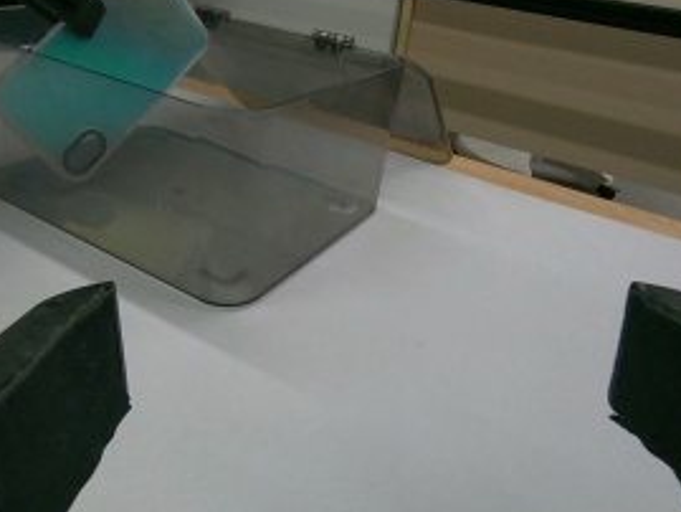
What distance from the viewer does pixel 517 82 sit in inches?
53.99

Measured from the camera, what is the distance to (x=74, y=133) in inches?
10.17

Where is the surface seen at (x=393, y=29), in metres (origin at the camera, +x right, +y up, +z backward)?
(0.135, 0.580, -1.430)

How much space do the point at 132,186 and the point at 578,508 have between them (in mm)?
225

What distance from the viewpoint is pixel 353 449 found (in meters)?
0.20

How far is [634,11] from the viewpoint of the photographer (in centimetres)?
95.2

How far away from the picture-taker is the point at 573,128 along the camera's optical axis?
4.437 feet

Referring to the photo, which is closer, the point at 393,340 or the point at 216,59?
the point at 393,340

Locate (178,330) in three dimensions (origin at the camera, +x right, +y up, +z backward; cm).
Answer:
(-7.3, -3.4, -24.5)

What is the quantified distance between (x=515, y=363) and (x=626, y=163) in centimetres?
125.2

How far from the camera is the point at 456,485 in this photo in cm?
19.5

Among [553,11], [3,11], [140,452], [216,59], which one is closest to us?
[140,452]

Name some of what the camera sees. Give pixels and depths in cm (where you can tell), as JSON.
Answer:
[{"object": "hinged lid", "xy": [289, 54], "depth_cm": 37.5}, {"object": "phone case", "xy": [105, 64]}]

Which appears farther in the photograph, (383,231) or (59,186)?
(383,231)

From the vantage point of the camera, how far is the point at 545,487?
19.9 cm

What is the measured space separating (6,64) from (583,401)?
0.31 meters

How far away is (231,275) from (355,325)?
0.210 ft

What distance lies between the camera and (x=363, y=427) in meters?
0.21
